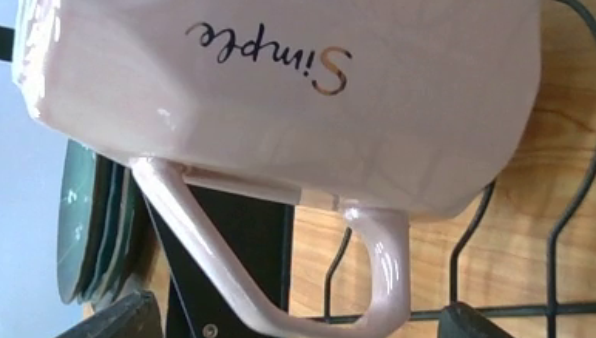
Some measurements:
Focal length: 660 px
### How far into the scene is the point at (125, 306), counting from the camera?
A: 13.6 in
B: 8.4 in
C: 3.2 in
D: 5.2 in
D

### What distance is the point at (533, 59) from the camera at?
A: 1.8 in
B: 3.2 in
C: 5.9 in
C

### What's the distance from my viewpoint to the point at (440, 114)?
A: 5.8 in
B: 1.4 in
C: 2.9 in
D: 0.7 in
A

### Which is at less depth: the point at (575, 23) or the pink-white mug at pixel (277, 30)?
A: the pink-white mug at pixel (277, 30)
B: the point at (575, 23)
A

